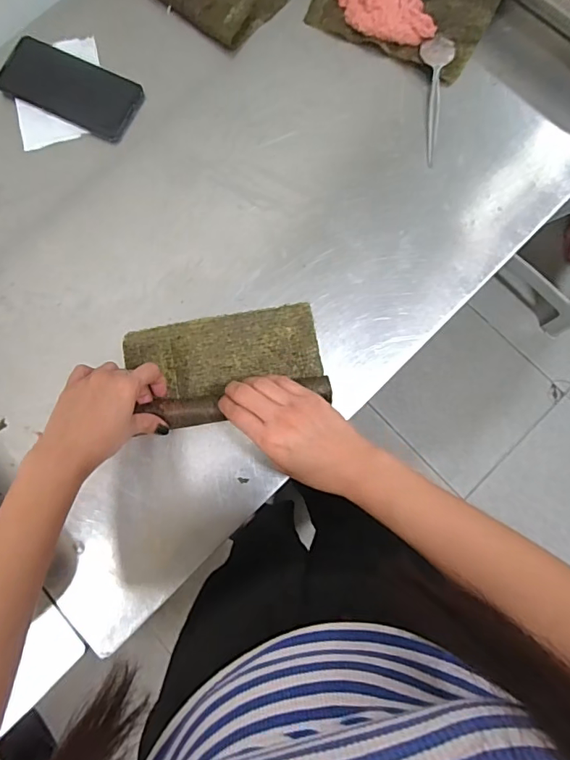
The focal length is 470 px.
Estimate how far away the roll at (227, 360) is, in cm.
47.6
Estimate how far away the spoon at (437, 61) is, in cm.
54.0
